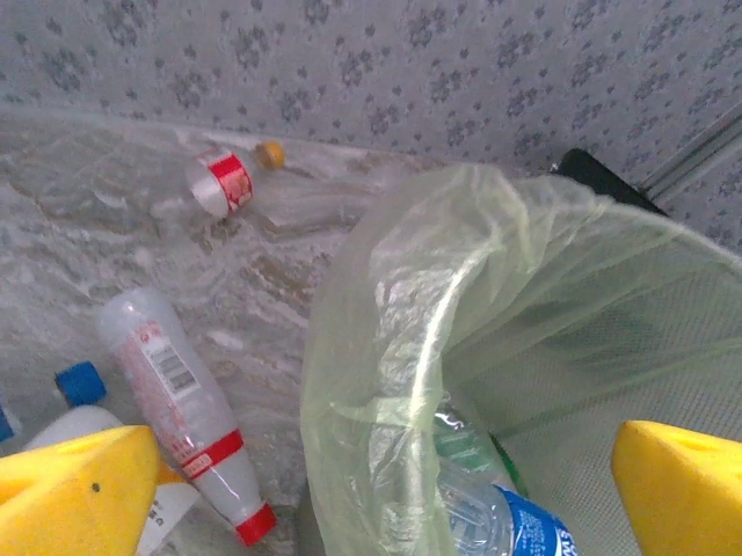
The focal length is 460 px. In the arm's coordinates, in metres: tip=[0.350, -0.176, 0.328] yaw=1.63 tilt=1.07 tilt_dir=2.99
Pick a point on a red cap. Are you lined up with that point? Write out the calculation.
Red cap: at (253, 527)
Where the gripper would land if it went straight down: (319, 487)
Error right in the image ≈ 0.011 m, after correcting for the viewing angle (in raw pixels, the point is left of the landing spot)
Error up in the image ≈ 0.006 m, after correcting for the viewing angle (in raw pixels, the point is below the landing spot)
Image right, in the arm's axes = (cos(yaw), sin(yaw)) = (cos(1.63), sin(1.63)) = (-0.059, 0.998)
Image up, in the arm's axes = (-sin(yaw), cos(yaw)) = (-0.998, -0.059)
Move = error right × image right + error up × image up = 0.011 × (-0.059, 0.998) + 0.006 × (-0.998, -0.059) = (-0.007, 0.011) m
Goal = tip + move = (0.350, -0.176) + (-0.007, 0.011) = (0.343, -0.165) m
Distance to move = √((-0.007)² + 0.011²) = 0.013 m
Lined up (within 0.02 m)? 0.013 < 0.02, so yes
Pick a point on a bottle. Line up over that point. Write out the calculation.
Bottle: at (181, 400)
Where the gripper would land if it went straight down: (319, 487)
Error right in the image ≈ -0.054 m
Error up in the image ≈ 0.082 m
Image right, in the arm's axes = (cos(yaw), sin(yaw)) = (cos(1.63), sin(1.63)) = (-0.059, 0.998)
Image up, in the arm's axes = (-sin(yaw), cos(yaw)) = (-0.998, -0.059)
Move = error right × image right + error up × image up = -0.054 × (-0.059, 0.998) + 0.082 × (-0.998, -0.059) = (-0.079, -0.059) m
Goal = tip + move = (0.350, -0.176) + (-0.079, -0.059) = (0.271, -0.235) m
Distance to move = √((-0.079)² + (-0.059)²) = 0.099 m
Lined up before the move (within 0.02 m)? 0.099 ≥ 0.02, so no
